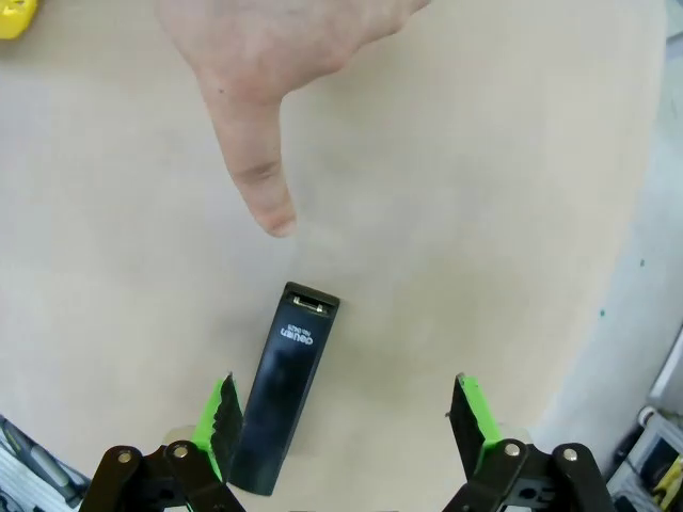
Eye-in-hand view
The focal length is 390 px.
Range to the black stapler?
Approx. 0.188 m
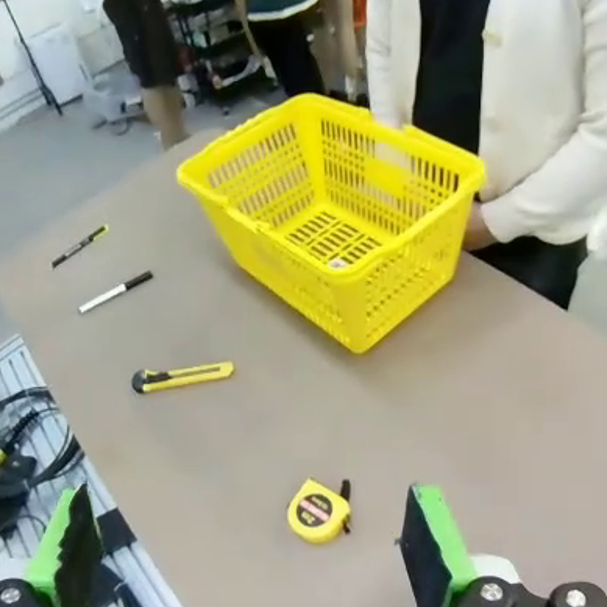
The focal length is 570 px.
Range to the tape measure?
Approx. 0.572 m
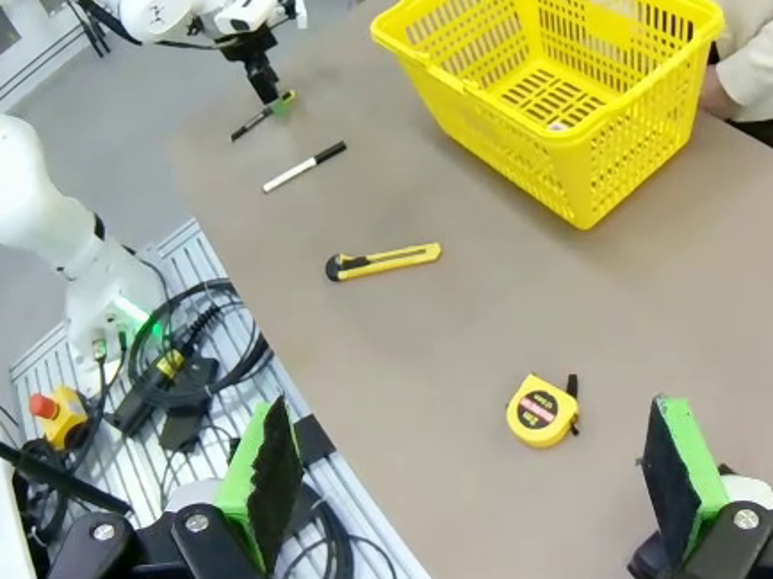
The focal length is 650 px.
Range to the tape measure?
Approx. 0.573 m
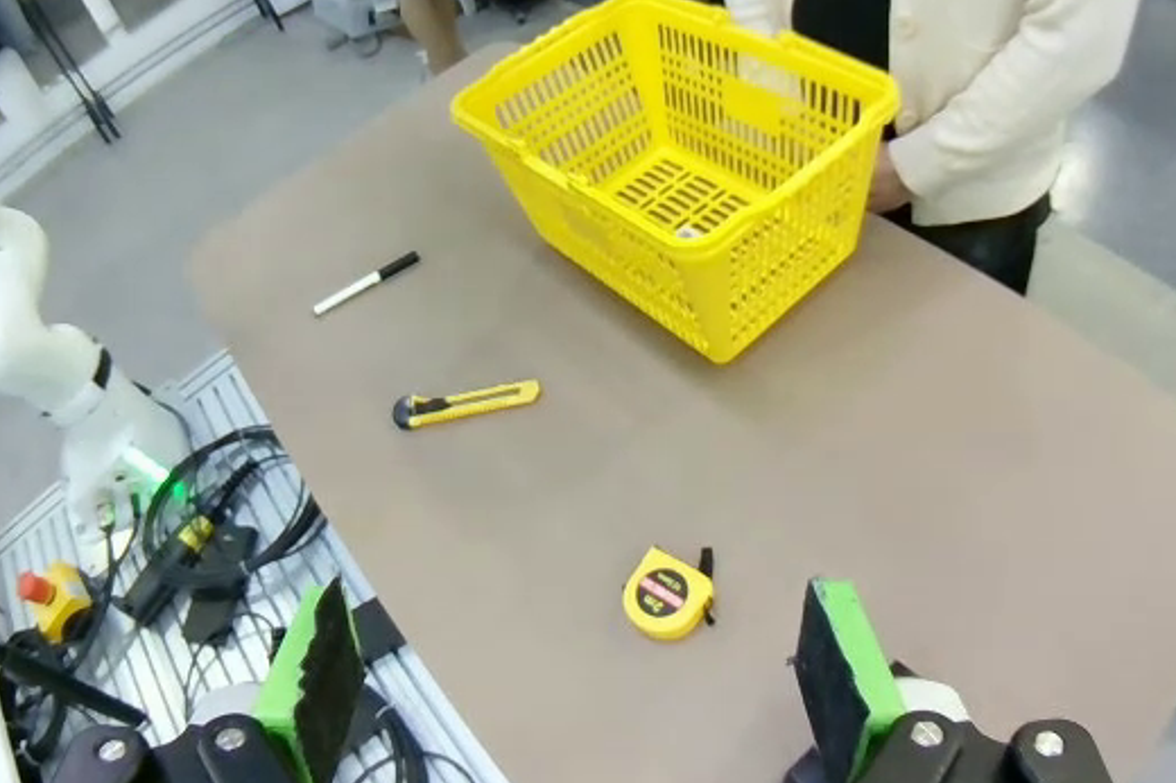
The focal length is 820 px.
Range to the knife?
Approx. 0.757 m
